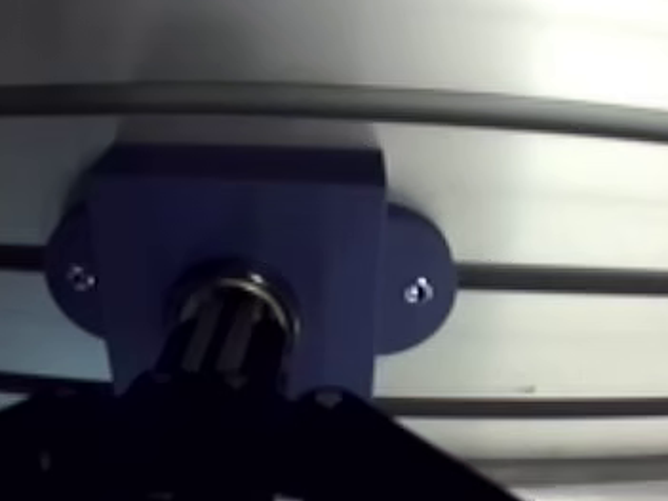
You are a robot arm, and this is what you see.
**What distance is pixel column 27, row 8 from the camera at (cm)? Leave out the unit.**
17.6

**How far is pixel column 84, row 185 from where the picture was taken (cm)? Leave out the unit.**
20.0

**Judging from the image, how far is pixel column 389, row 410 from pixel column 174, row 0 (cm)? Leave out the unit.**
14.5

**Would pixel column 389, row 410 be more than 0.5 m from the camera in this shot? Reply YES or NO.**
NO

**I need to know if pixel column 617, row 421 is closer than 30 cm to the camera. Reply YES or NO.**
YES

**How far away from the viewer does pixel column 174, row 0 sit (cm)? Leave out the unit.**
17.6

